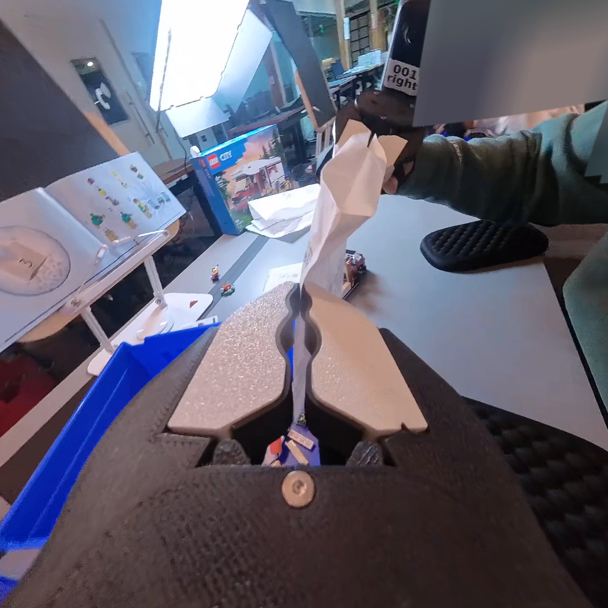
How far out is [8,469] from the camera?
0.38 m

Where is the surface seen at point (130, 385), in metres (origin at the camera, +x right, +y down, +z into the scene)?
(-0.231, 0.107, 0.355)

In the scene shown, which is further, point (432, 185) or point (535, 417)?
point (432, 185)

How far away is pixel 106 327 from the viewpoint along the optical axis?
165.4 cm

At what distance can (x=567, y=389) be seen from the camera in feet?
0.94

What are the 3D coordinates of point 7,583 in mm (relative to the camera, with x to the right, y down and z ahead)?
(-247, 232, 222)

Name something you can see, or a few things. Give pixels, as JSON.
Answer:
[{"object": "blue bin", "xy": [83, 452]}]

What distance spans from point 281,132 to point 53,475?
4.32 metres

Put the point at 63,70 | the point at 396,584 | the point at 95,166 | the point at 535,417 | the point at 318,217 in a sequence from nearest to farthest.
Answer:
the point at 396,584, the point at 318,217, the point at 535,417, the point at 95,166, the point at 63,70

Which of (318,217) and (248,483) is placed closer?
(248,483)

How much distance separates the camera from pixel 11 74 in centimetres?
36.2

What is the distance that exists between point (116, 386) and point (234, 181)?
607 millimetres

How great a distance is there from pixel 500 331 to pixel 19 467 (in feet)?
2.25

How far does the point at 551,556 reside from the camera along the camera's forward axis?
0.151ft

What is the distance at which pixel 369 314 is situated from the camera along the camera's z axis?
1.432 feet

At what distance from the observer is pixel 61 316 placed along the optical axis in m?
0.35

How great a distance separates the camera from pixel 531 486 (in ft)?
0.73

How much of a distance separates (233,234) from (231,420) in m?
0.82
